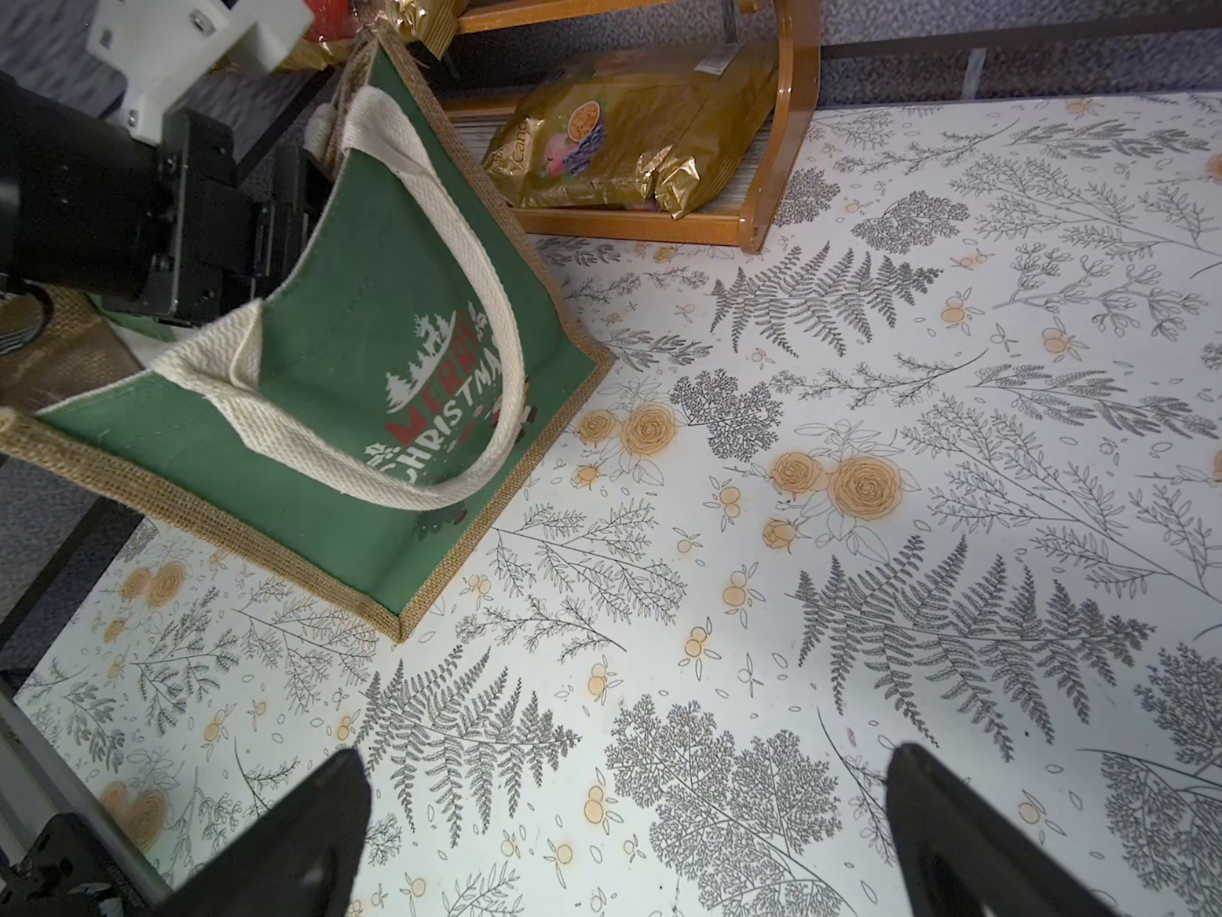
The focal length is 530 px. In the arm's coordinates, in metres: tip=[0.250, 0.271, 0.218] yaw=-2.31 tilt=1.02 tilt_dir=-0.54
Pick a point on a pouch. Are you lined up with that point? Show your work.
Pouch: pixel (317, 390)
Where the gripper would land if lowered vertically: (749, 795)
Offset right in the image ≈ -0.149 m
Offset up in the image ≈ 0.139 m
Image right, in the arm's axes = (cos(yaw), sin(yaw)) = (cos(-2.31), sin(-2.31)) = (-0.674, -0.739)
Image up, in the arm's axes = (-sin(yaw), cos(yaw)) = (0.739, -0.674)
Move = offset right * image right + offset up * image up = -0.149 * (-0.674, -0.739) + 0.139 * (0.739, -0.674) = (0.203, 0.016) m
Target = tip + move = (0.250, 0.271) + (0.203, 0.016) = (0.453, 0.287) m
Distance to move = sqrt(0.203^2 + 0.016^2) = 0.204 m
Lined up (within 0.02 m)? 0.204 >= 0.02, so no
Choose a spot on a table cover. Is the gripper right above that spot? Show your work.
Table cover: pixel (922, 328)
Where the gripper would land if lowered vertically: (749, 795)
Offset right in the image ≈ 0.140 m
Offset up in the image ≈ 0.251 m
Image right, in the arm's axes = (cos(yaw), sin(yaw)) = (cos(-2.31), sin(-2.31)) = (-0.674, -0.739)
Image up, in the arm's axes = (-sin(yaw), cos(yaw)) = (0.739, -0.674)
Move = offset right * image right + offset up * image up = 0.140 * (-0.674, -0.739) + 0.251 * (0.739, -0.674) = (0.091, -0.273) m
Target = tip + move = (0.250, 0.271) + (0.091, -0.273) = (0.341, -0.002) m
Distance to move = sqrt(0.091^2 + (-0.273)^2) = 0.288 m
Lined up (within 0.02 m)? 0.288 >= 0.02, so no
